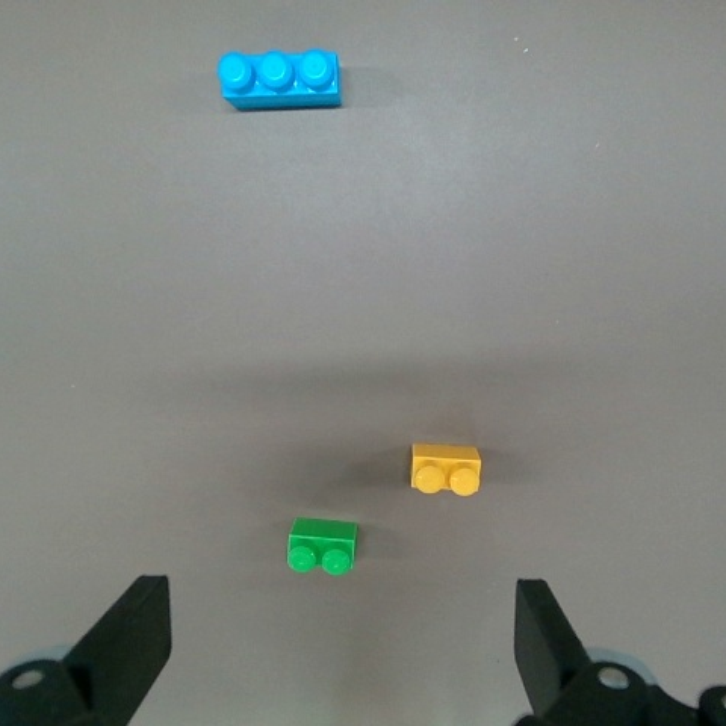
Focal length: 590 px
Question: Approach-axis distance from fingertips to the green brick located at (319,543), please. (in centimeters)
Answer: 37.6 cm from the fingertips.

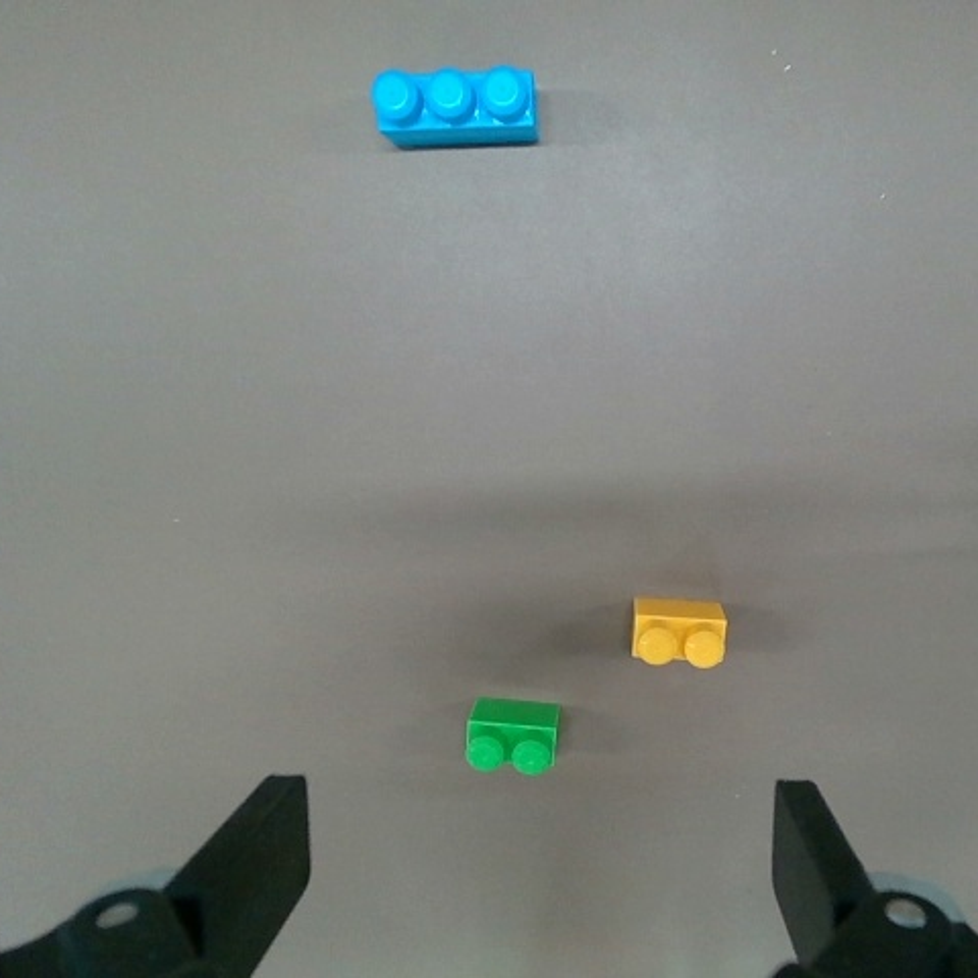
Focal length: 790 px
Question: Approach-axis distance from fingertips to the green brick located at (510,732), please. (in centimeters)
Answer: 37.6 cm from the fingertips.

